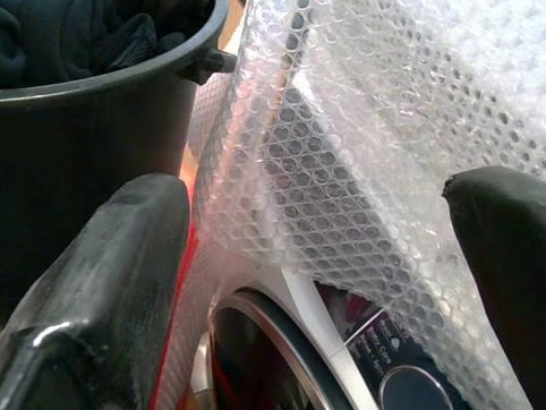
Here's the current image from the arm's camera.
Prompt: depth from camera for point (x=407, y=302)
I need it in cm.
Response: about 23.2 centimeters

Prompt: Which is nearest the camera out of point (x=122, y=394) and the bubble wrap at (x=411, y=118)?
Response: point (x=122, y=394)

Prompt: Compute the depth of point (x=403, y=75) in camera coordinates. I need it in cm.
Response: about 18.8 centimeters

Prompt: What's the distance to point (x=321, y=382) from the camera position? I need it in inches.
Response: about 13.9 inches

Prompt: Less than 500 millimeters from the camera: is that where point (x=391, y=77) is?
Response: yep

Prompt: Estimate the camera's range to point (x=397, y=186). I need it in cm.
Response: about 21.1 centimeters

